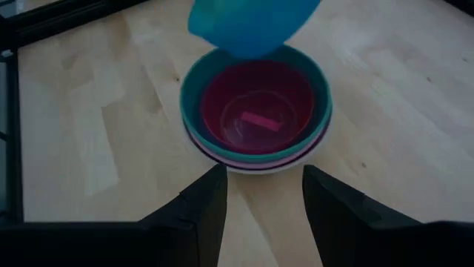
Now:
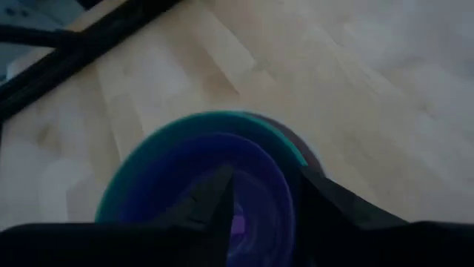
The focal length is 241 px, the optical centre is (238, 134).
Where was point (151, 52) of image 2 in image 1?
[179, 11]
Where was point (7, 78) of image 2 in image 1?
[21, 9]
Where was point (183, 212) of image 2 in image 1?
on the gripper
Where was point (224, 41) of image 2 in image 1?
hidden
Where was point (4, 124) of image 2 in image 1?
[19, 50]
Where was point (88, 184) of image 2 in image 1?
[123, 102]
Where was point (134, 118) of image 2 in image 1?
[166, 58]
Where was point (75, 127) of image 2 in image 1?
[106, 59]
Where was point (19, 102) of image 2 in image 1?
[40, 32]
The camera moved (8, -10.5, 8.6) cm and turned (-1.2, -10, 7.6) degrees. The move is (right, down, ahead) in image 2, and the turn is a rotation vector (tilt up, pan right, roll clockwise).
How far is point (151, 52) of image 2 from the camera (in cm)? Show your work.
In image 1: (179, 11)
Lens distortion: small
With the camera's turn undone = (179, 11) rotated by (1.2, 10, -7.6) degrees = (206, 15)
Disparity in x = 206 − 151 = 55 px
Pixels from centre = 206 − 238 = -32 px
Depth = (focal length × move right − pixels from centre × move ahead) ÷ disparity = (241 × 8 − (-32) × 8.6) ÷ 55 = (1928 − (-275.2)) ÷ 55 = 2203.2 ÷ 55 = 40.1 cm
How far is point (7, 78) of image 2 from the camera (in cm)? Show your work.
In image 1: (21, 9)
Lens distortion: small
With the camera's turn undone = (21, 9) rotated by (1.2, 10, -7.6) degrees = (73, 43)
Disparity in x = 73 − 7 = 66 px
Pixels from centre = 73 − 238 = -165 px
Depth = (focal length × move right − pixels from centre × move ahead) ÷ disparity = (241 × 8 − (-165) × 8.6) ÷ 66 = (1928 − (-1419)) ÷ 66 = 3347 ÷ 66 = 50.7 cm
